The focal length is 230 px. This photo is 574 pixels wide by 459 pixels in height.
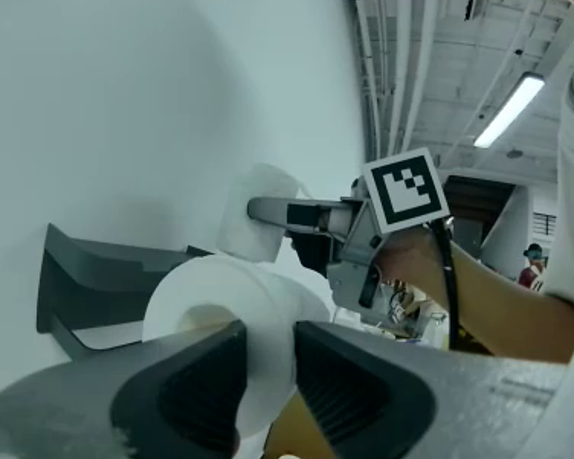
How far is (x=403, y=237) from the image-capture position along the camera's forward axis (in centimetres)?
21.5

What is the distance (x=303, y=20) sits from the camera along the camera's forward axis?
46.6 cm

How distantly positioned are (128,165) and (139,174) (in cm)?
1.5

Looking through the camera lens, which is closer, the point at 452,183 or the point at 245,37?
the point at 245,37

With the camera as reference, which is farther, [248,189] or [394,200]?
[248,189]

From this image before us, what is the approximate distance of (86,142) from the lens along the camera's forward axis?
137 mm

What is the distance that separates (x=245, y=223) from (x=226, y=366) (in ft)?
0.600

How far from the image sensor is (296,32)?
444 millimetres

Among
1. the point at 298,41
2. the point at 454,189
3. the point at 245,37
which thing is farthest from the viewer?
the point at 454,189

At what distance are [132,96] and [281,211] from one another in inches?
7.29

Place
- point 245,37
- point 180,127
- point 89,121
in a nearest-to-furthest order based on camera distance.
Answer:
point 89,121, point 180,127, point 245,37

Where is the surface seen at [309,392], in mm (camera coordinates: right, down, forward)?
(12, 78, 101)

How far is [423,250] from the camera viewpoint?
21.5cm

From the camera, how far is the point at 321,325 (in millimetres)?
104

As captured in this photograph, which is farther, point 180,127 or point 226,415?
point 180,127

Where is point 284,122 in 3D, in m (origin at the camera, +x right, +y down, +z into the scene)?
(-0.002, -0.235, 0.476)

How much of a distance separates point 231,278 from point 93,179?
156mm

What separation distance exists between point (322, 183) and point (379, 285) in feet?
2.299

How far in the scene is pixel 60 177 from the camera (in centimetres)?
12.5

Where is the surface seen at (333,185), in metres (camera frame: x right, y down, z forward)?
(0.229, -0.212, 1.106)

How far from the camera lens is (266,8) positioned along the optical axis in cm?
31.3

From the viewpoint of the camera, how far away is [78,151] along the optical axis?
0.133 m

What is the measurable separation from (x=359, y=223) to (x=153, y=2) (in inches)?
11.78
